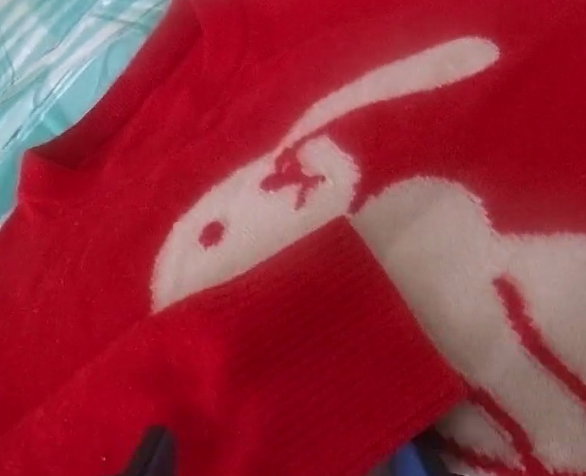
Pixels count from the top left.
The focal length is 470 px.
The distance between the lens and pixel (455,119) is 13.9 cm.
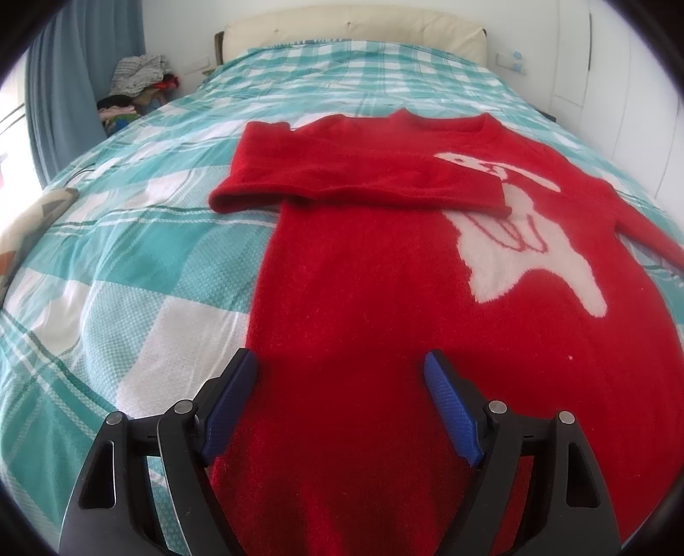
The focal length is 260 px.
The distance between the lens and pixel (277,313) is 11.9 cm.
